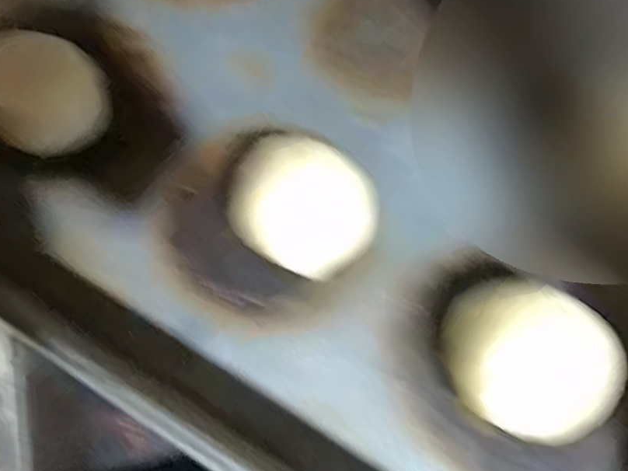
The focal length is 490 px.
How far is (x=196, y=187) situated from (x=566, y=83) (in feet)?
0.579

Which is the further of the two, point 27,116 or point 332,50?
point 332,50

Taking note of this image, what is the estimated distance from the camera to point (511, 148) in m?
0.237

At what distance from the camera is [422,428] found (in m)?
0.194

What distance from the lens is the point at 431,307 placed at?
0.205 metres

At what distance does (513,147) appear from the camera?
0.237m

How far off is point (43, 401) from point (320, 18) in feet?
0.769

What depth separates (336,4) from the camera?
248mm

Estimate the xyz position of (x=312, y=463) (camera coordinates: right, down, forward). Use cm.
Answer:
(-0.1, 10.1, 21.9)

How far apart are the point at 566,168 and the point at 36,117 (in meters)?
0.235

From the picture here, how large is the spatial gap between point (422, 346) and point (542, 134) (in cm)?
11.5

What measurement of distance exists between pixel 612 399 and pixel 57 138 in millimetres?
240

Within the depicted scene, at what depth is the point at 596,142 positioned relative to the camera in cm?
23.4

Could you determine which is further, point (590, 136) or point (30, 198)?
point (590, 136)

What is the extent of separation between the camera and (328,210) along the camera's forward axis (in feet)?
0.639

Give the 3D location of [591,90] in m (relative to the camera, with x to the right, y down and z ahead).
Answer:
(0.126, -0.067, 0.237)

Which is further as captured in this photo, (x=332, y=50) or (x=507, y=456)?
(x=332, y=50)

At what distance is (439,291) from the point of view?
0.207 meters

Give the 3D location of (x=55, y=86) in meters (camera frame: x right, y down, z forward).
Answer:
(-0.111, -0.064, 0.199)

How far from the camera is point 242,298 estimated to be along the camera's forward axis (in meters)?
0.203

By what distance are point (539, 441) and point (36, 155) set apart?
0.227 metres
